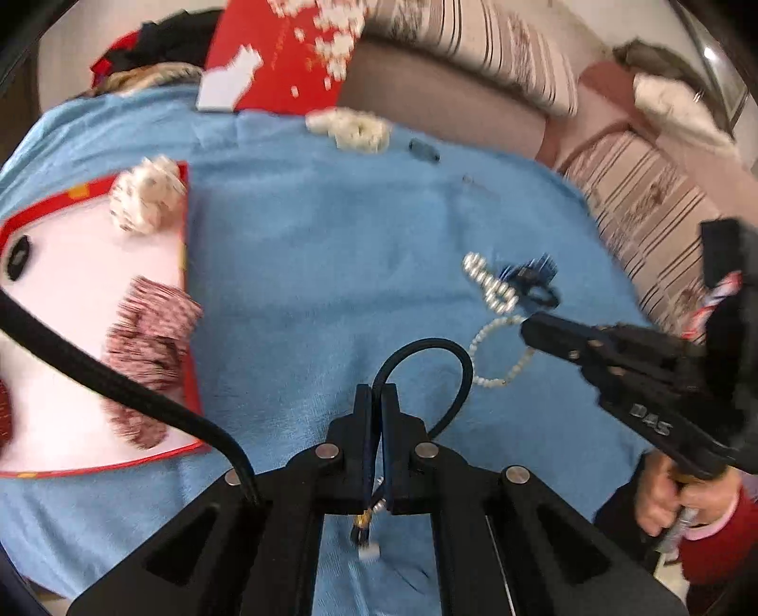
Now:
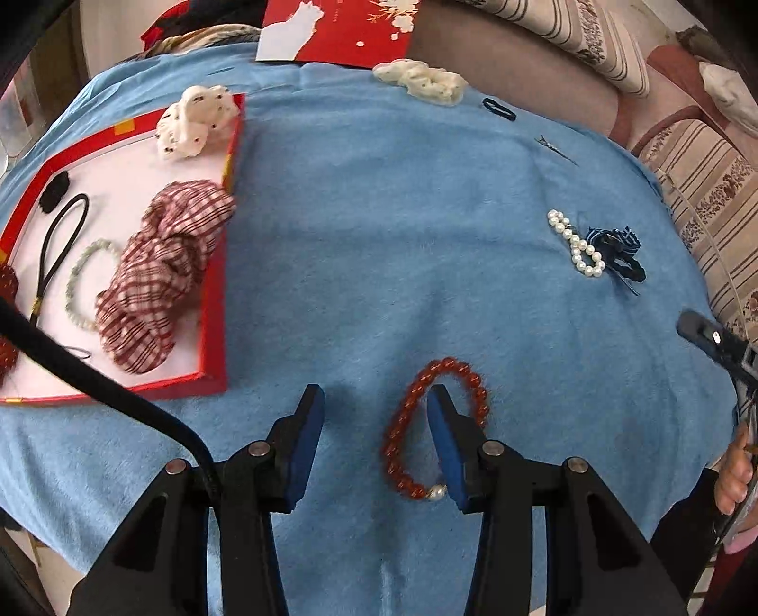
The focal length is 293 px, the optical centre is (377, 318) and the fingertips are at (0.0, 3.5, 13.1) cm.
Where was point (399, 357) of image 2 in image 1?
[336, 409]
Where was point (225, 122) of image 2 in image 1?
[174, 201]
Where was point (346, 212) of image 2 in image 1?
[283, 285]
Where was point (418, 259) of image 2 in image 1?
[344, 326]
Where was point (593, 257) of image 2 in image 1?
[506, 294]
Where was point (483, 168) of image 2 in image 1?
[404, 223]
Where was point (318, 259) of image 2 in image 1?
[262, 335]
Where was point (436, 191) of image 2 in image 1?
[361, 253]
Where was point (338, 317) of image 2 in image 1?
[284, 383]
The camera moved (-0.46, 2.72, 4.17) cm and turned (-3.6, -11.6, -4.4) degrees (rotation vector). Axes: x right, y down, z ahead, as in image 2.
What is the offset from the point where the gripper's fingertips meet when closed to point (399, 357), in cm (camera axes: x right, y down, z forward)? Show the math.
Same point in image 1: (336, 409)
Lens distortion: too large to triangulate
Depth by eye ≈ 14.0 cm
Right of the camera = (x - centre x) × depth / focal length = (399 - 377) × 14.0 / 293 = 1.1 cm
Down from the camera = (y - centre y) × depth / focal length = (357 - 318) × 14.0 / 293 = 1.9 cm
Offset = (right, down, depth) - fingertips = (1.1, 1.9, 14.0) - (0.0, 3.5, 13.1) = (1.1, -1.6, 0.9) cm
Between the fingers? maybe
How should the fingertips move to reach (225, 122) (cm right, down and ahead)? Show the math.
Same point in image 1: (174, 201)
Lens distortion: too large to triangulate
Depth by eye ≈ 16.0 cm
Right of the camera ≈ -11.3 cm
Down from the camera ≈ -14.6 cm
Offset = (right, down, depth) - fingertips = (-11.3, -14.6, 16.0) - (0.0, 3.5, 13.1) = (-11.3, -18.1, 2.9) cm
Between the fingers? no
